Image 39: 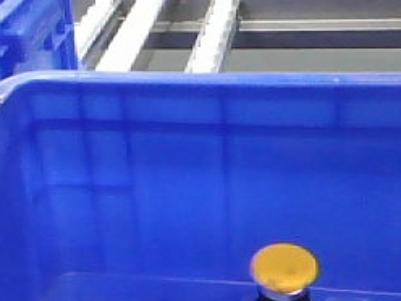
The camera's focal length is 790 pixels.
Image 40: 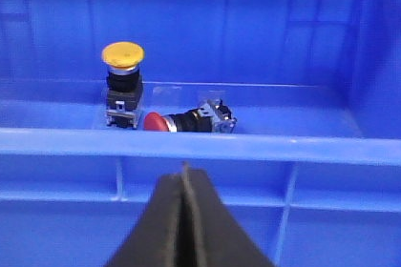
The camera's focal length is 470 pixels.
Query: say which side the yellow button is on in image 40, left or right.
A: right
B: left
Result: B: left
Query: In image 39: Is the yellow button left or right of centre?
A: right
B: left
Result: A: right
